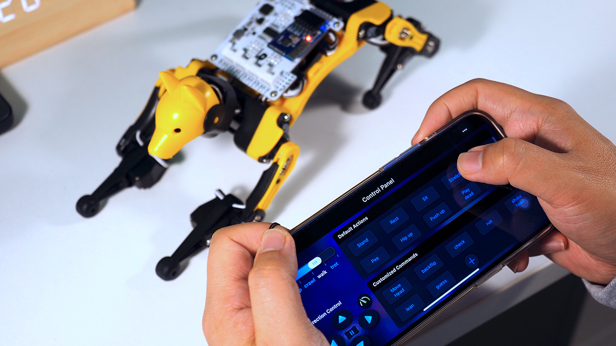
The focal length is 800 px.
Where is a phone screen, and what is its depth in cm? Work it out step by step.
Pixel: (409, 241)
Endpoints: (307, 312), (501, 137)
Apparent size = √((501 − 307)² + (312 − 137)²) = 261 px
Actual size ≈ 11.9 cm
Distance from the camera = focal length × actual size ÷ apparent size = 800 × 11.9 ÷ 261 = 36.5 cm
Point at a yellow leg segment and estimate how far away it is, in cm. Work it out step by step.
Pixel: (281, 172)
Endpoints: (262, 210), (294, 142)
Apparent size = √((294 − 262)² + (210 − 142)²) = 75 px
Actual size ≈ 4.1 cm
Distance from the camera = focal length × actual size ÷ apparent size = 800 × 4.1 ÷ 75 = 43.7 cm
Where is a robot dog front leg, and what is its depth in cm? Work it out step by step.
Pixel: (229, 211)
Endpoints: (157, 274), (299, 152)
Apparent size = √((299 − 157)² + (274 − 152)²) = 187 px
Actual size ≈ 10.3 cm
Distance from the camera = focal length × actual size ÷ apparent size = 800 × 10.3 ÷ 187 = 44.1 cm
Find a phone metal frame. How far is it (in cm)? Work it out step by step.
Pixel: (480, 277)
Endpoints: (408, 148), (464, 294)
Apparent size = √((464 − 408)² + (294 − 148)²) = 156 px
Actual size ≈ 7.2 cm
Distance from the camera = focal length × actual size ÷ apparent size = 800 × 7.2 ÷ 156 = 36.9 cm
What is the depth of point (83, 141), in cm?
49.2
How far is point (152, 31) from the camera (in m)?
0.547
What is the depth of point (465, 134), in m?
0.383
